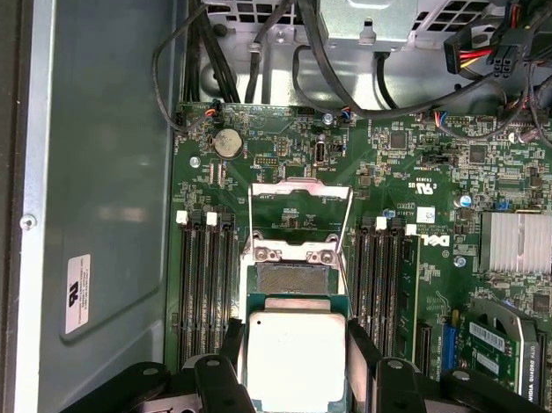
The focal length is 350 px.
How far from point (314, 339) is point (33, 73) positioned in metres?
0.137

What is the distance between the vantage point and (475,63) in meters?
0.254

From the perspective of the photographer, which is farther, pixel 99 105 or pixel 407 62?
pixel 407 62

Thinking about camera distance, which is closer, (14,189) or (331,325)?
(14,189)

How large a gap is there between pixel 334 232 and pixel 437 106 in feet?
0.378

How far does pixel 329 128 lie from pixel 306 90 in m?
0.039

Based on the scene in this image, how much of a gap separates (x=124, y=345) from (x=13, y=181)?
0.122 meters

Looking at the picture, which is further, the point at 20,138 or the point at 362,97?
the point at 362,97

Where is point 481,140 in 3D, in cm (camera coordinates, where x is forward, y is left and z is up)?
(25.4, -15.0, 4.9)

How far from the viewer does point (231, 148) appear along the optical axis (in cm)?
24.9

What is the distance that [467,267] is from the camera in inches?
9.92

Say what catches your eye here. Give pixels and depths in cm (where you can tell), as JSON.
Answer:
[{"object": "open socket", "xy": [291, 278]}, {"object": "finned silver heat sink", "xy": [518, 242], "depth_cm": 24.0}, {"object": "round coin battery", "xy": [227, 142], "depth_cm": 24.9}]

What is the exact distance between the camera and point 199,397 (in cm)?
9.1

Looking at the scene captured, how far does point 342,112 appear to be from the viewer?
9.14 inches

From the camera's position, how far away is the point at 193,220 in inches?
9.28

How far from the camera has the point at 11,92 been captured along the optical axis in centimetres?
10.4

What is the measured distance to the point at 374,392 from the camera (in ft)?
0.318

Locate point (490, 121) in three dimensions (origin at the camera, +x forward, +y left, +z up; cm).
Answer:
(25.4, -15.7, 6.2)
